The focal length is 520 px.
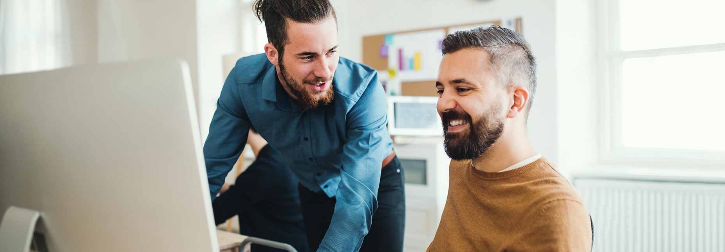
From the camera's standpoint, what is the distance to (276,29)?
132 centimetres

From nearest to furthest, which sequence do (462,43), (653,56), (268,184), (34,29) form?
(462,43) → (268,184) → (653,56) → (34,29)

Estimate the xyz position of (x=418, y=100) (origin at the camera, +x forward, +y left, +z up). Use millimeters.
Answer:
(2886, -311, 140)

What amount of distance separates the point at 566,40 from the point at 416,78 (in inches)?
36.5

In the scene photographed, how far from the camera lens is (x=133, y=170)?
0.68 metres

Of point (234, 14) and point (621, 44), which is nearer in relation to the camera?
point (621, 44)

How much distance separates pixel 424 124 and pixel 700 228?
4.77 feet

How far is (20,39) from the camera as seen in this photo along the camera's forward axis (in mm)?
3865

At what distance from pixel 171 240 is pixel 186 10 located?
3668 mm

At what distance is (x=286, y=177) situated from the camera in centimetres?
215

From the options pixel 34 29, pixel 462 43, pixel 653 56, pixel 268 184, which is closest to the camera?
pixel 462 43

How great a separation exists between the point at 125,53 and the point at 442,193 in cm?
320

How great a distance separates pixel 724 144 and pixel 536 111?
3.26 feet

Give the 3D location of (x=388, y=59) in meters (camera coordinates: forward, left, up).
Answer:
(3.42, -0.17, 0.44)

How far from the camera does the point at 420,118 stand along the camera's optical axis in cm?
288

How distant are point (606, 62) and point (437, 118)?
1.06 metres

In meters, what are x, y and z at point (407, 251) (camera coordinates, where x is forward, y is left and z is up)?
(2.82, -0.25, -0.69)

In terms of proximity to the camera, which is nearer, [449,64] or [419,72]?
[449,64]

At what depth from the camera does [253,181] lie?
2.08 metres

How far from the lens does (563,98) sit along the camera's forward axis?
9.34 ft

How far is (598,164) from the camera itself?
9.97 feet

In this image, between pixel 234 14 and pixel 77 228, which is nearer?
pixel 77 228

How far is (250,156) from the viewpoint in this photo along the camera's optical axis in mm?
3835
